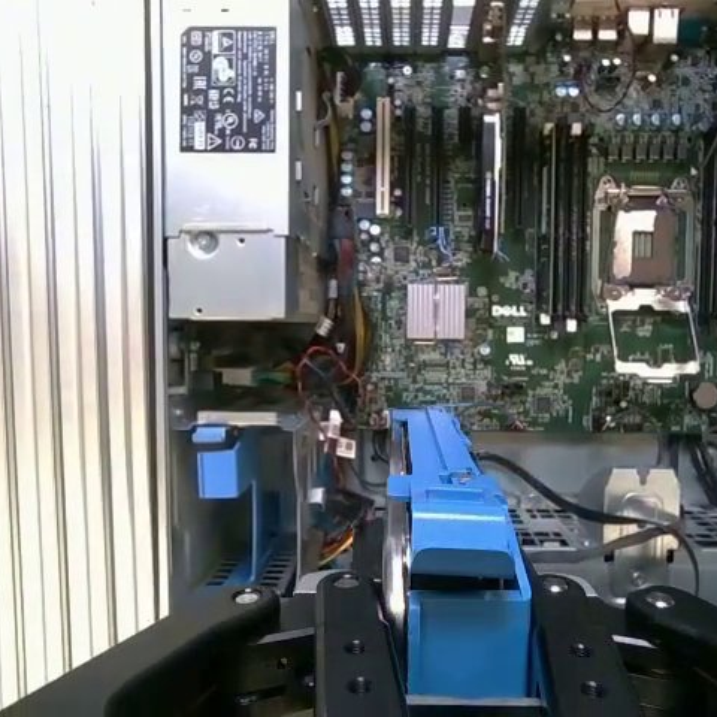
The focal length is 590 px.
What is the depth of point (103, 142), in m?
0.476
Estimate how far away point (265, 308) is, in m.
0.315
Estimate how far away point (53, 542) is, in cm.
50.2
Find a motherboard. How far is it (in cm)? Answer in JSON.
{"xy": [553, 200], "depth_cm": 44.5}
